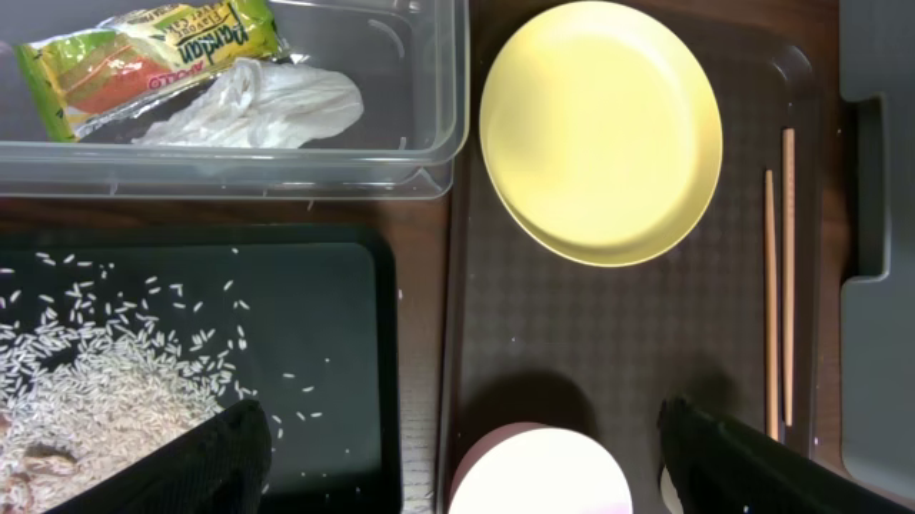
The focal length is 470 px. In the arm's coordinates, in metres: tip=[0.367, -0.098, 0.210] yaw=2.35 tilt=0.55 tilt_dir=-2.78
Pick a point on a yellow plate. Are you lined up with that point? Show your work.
Yellow plate: pixel (602, 122)
Going straight down, the gripper lands at: (380, 322)
Error right in the picture: about 0.158 m
Error up in the picture: about 0.145 m
Picture right, in the arm's axes = (cos(yaw), sin(yaw)) = (cos(2.35), sin(2.35)) = (-0.703, 0.711)
Picture up, in the arm's axes = (-sin(yaw), cos(yaw)) = (-0.711, -0.703)
Move = error right * picture right + error up * picture up = 0.158 * (-0.703, 0.711) + 0.145 * (-0.711, -0.703) = (-0.214, 0.010) m
Goal = tip + move = (0.367, -0.098) + (-0.214, 0.010) = (0.153, -0.088) m
Distance to move = sqrt((-0.214)^2 + 0.010^2) = 0.214 m
Lined up (within 0.02 m)? 0.214 >= 0.02, so no
